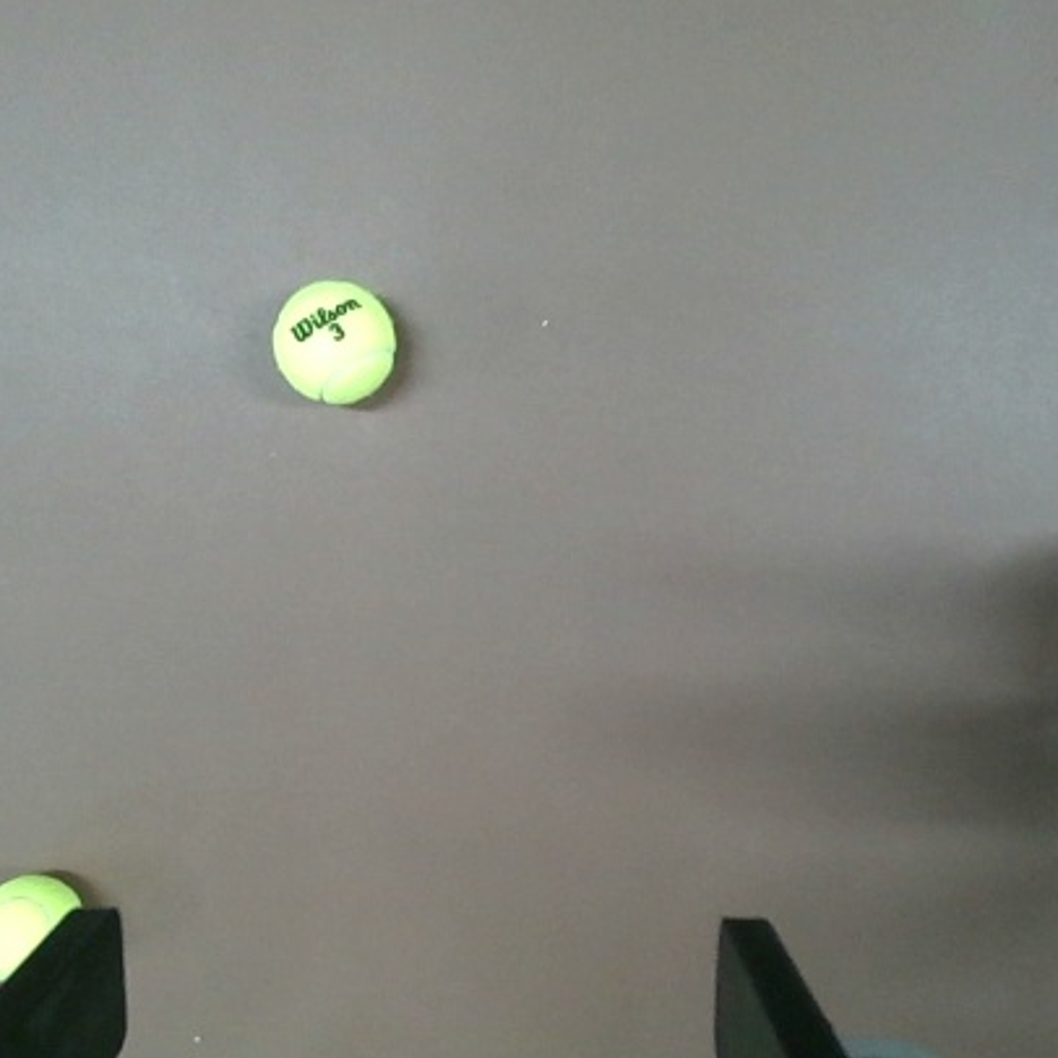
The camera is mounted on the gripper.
Moving the tennis ball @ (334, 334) away from the photo's centre by pulling: which side is the puller on, left or right?
left

Is the tennis ball's pixel x-coordinate less than half the image width?
yes

